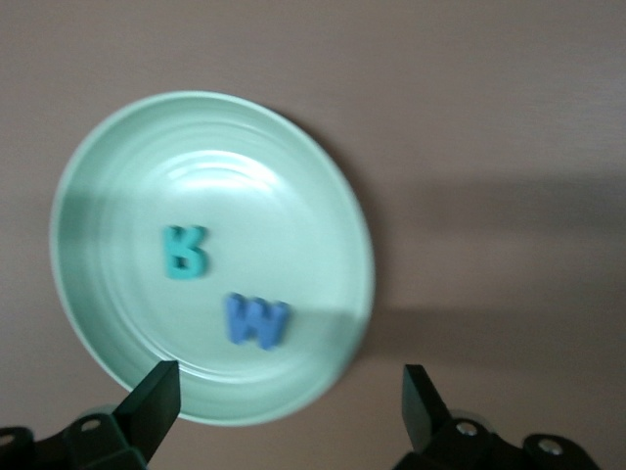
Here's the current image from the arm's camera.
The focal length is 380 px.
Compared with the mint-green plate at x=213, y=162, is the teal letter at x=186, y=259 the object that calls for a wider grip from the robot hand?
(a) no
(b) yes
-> a
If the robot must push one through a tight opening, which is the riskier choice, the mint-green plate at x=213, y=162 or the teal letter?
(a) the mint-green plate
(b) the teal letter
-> a
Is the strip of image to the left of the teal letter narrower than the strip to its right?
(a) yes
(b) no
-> a
